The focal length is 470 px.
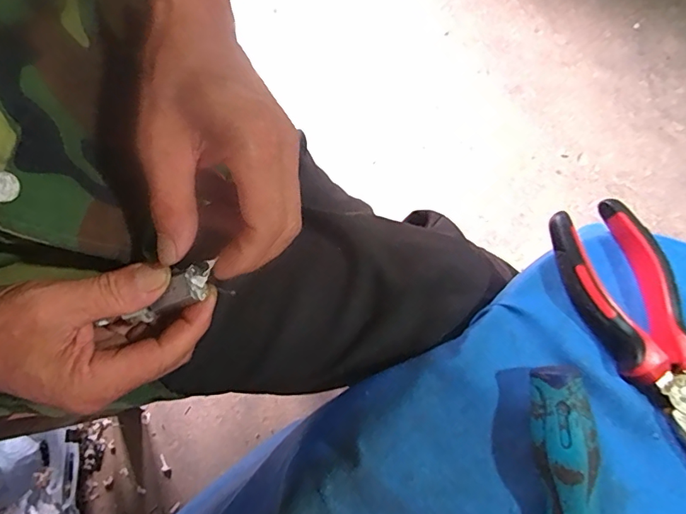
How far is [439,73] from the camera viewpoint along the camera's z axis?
1.077 metres

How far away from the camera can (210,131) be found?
8.91 inches

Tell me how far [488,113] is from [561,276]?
0.848 metres

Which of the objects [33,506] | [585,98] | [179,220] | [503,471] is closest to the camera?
[179,220]

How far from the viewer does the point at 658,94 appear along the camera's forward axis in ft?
3.559

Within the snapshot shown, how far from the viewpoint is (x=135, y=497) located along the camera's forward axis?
805 millimetres

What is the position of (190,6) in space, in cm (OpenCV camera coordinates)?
(-7.9, -12.9, 23.7)

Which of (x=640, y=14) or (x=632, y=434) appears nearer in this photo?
(x=632, y=434)

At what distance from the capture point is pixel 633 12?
114.4 cm

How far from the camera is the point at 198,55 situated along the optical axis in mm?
230

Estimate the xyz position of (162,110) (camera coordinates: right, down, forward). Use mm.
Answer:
(-90, -73, 229)

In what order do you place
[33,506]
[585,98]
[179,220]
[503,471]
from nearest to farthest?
[179,220] → [503,471] → [33,506] → [585,98]

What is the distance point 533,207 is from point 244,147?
893mm

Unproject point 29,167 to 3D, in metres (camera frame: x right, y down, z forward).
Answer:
(-0.161, -0.046, 0.231)

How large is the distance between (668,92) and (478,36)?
0.426 metres

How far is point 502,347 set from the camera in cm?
28.6

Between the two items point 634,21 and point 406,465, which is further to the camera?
point 634,21

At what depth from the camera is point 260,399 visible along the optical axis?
85.6 centimetres

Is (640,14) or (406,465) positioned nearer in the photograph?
(406,465)

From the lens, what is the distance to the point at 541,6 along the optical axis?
44.45 inches

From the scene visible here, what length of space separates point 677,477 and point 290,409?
0.666 metres

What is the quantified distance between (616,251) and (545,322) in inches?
2.66

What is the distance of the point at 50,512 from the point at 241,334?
0.733m
